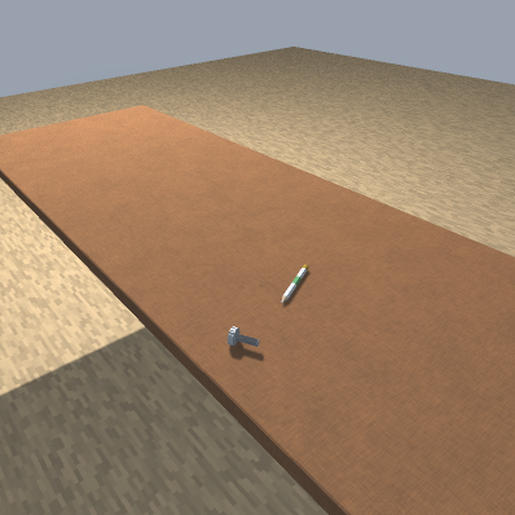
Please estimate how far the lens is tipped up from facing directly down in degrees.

57 deg

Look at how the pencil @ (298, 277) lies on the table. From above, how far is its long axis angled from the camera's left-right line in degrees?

66 deg

